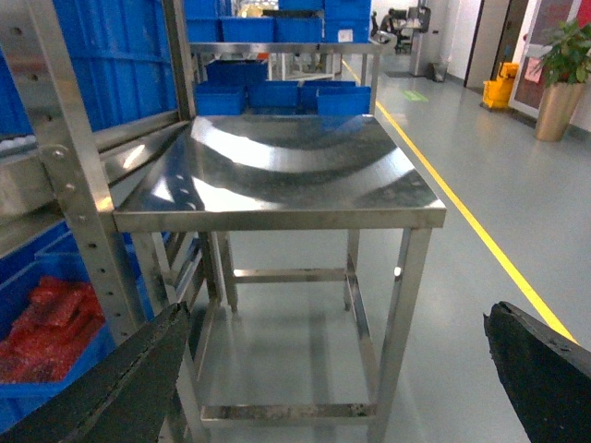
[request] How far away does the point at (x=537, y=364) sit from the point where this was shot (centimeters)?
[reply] Roughly 8.1cm.
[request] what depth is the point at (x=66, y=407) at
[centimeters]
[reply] 6.3cm from the camera.
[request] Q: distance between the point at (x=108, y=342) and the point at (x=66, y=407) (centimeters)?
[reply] It comes to 81.0cm.
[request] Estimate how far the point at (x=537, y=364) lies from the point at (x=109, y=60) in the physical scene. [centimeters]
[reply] Around 93.6cm, point to point.
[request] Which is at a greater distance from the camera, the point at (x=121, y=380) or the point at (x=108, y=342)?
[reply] The point at (x=108, y=342) lies farther out.
